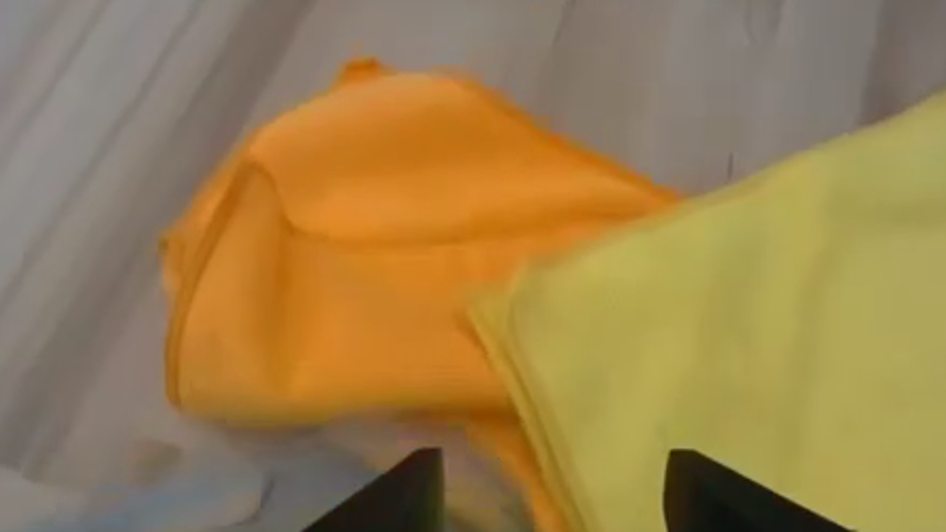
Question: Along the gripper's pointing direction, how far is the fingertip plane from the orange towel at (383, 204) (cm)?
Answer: approx. 16.7 centimeters

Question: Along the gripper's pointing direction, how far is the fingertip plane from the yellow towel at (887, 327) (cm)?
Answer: approx. 14.1 centimeters

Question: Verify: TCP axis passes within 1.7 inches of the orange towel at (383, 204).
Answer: nope

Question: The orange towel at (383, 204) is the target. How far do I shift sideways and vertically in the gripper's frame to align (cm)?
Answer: left by 5.6 centimeters, then up by 2.5 centimeters

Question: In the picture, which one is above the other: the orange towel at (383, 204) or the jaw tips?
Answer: the orange towel at (383, 204)

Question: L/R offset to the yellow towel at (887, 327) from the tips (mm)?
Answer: right by 126 millimeters

